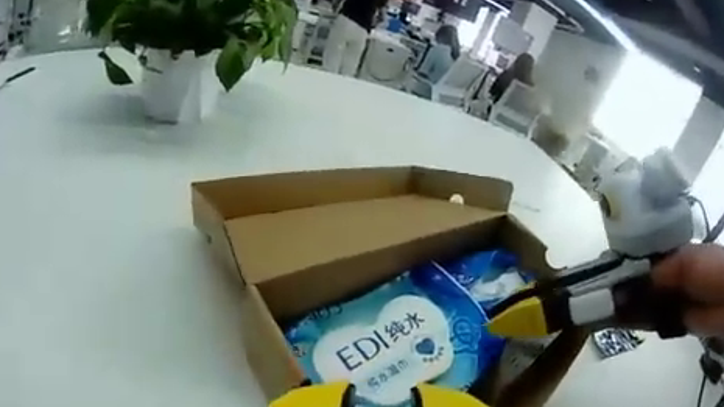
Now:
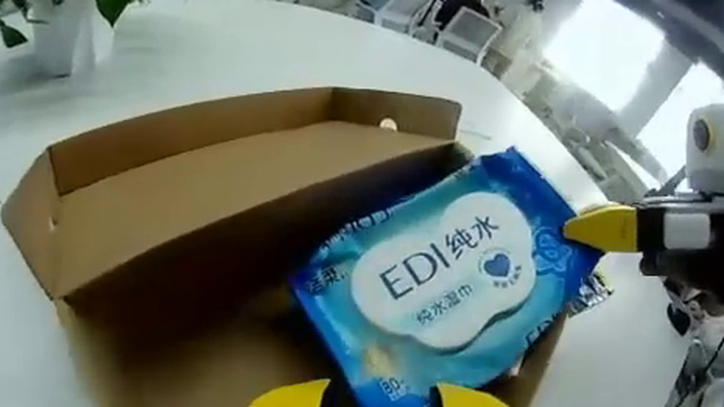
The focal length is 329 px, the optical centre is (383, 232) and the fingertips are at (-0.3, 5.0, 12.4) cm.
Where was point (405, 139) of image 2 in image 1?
[470, 211]
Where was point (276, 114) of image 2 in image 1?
[372, 185]
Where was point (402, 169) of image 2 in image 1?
[469, 234]
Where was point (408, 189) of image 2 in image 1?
[473, 250]
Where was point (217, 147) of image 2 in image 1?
[327, 206]
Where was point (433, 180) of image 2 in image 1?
[492, 244]
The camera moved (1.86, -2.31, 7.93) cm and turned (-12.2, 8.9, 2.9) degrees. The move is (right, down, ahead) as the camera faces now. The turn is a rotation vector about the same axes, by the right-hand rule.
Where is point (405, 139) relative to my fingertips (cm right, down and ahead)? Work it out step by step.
Match in image 1: (470, 211)
Lens distortion: too large to triangulate
Depth by eye ≈ 26.7 cm
Right of the camera ≈ 1.8 cm
Down from the camera ≈ -7.8 cm
From the fingertips = (right, down, depth) − fingertips = (1.8, -7.8, 26.7) − (-0.3, 5.0, 12.4) = (2.1, -12.8, 14.3) cm
Between the fingers? no
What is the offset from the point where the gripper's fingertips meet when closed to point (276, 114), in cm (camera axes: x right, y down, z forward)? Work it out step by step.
Match in image 1: (372, 185)
Lens distortion: too large to triangulate
Depth by eye ≈ 29.3 cm
Right of the camera ≈ -10.4 cm
Down from the camera ≈ -11.5 cm
From the fingertips = (right, down, depth) − fingertips = (-10.4, -11.5, 29.3) − (-0.3, 5.0, 12.4) = (-10.1, -16.5, 16.9) cm
Between the fingers? no
